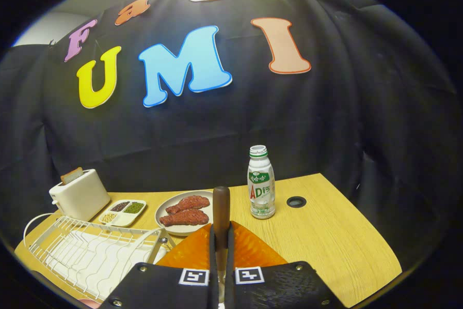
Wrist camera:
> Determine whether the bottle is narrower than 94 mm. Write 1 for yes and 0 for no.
1
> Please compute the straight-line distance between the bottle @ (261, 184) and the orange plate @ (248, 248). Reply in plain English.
The estimated distance from the orange plate to the bottle is 260 mm.
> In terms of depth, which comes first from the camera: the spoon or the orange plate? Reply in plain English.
Of the spoon and the orange plate, the one in front from the camera's view is the orange plate.
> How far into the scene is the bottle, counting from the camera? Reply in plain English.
The bottle is at a depth of 347 mm.
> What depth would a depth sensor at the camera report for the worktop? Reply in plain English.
In this image, the depth of the worktop is roughly 228 mm.
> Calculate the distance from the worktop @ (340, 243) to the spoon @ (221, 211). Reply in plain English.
Straight-line distance, the worktop to the spoon: 300 mm.
